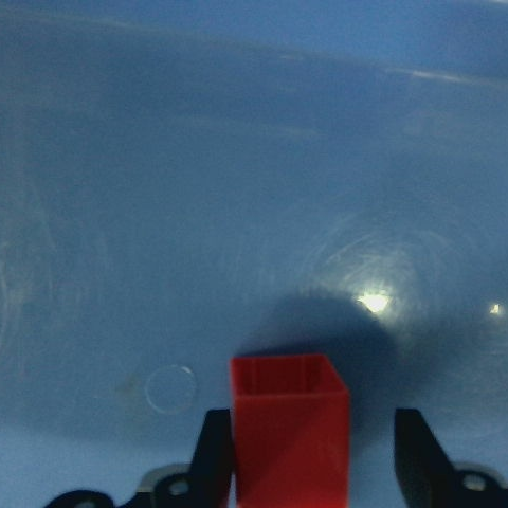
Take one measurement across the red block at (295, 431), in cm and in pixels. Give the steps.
Actual span ≈ 3.1 cm
Edge pixels: (234, 433), (348, 430)
Span in pixels = sqrt((348 - 234)^2 + (433 - 430)^2) = 114 px
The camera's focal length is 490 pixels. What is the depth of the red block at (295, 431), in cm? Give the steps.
Depth = focal length * actual span / span in pixels = 490 * 3.1 / 114 = 13.3 cm
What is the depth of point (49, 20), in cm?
13.8
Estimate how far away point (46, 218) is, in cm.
14.6
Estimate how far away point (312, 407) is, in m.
0.132
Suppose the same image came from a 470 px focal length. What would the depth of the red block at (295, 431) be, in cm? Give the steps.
Depth = focal length * actual span / span in pixels = 470 * 3.1 / 114 = 12.8 cm
